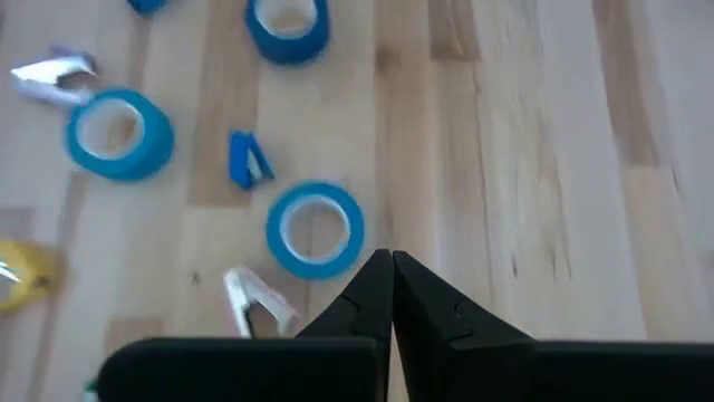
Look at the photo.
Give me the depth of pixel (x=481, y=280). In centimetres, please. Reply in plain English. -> The z-distance from the camera to pixel (x=481, y=280) is 24cm.
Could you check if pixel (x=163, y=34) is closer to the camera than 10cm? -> no
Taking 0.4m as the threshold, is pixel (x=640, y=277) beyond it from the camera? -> no
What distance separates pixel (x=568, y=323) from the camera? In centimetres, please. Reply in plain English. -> Along the camera's viewing axis, pixel (x=568, y=323) is 24cm out.
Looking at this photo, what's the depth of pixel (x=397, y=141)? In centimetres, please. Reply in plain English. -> The camera sees pixel (x=397, y=141) at a depth of 26cm.
